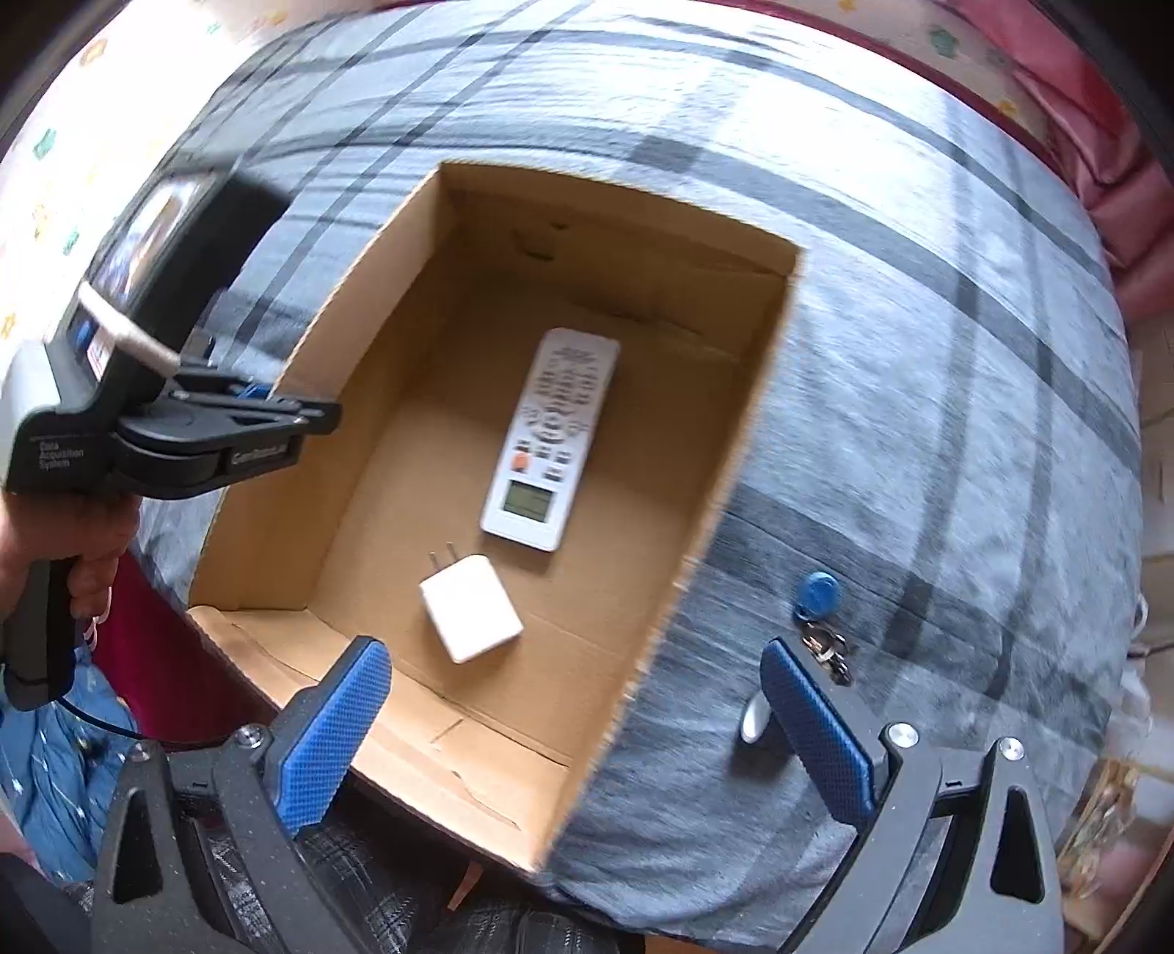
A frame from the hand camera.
**Treating the image as a 2D array with row 0 at the bottom, is the white remote control in a lower-numbered row than the white plug charger?**
no

**If rows were numbered upward starting from the bottom edge, which of the white remote control or the white plug charger would be in a higher-numbered row?**
the white remote control

